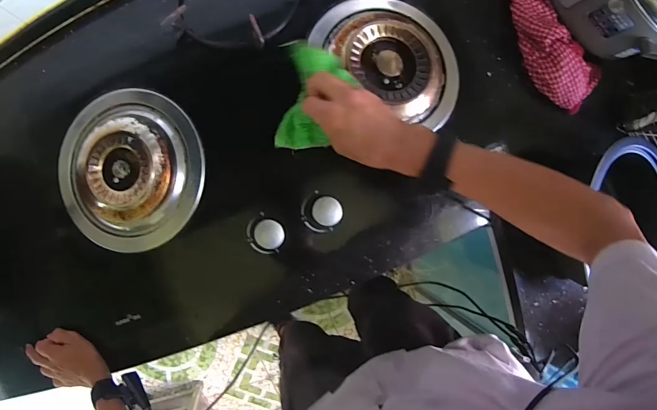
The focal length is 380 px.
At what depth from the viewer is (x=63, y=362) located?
44.6 centimetres

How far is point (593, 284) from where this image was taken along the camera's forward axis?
10.46 inches

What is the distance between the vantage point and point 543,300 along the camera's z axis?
60.3cm

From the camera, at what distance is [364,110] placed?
1.296 ft

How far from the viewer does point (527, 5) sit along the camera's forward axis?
53.0 centimetres

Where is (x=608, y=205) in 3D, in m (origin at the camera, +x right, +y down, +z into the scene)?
(0.261, 0.002, 0.287)

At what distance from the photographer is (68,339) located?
461 millimetres

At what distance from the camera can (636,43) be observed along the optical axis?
1.551ft

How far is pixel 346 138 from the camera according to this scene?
40.1cm

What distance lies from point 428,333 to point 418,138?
1.114 ft

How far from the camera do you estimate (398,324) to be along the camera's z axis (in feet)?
1.996

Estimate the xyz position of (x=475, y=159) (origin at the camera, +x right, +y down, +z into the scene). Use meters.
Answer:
(0.150, -0.046, 0.366)

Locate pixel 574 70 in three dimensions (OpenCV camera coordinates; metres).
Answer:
(0.418, -0.221, 0.519)
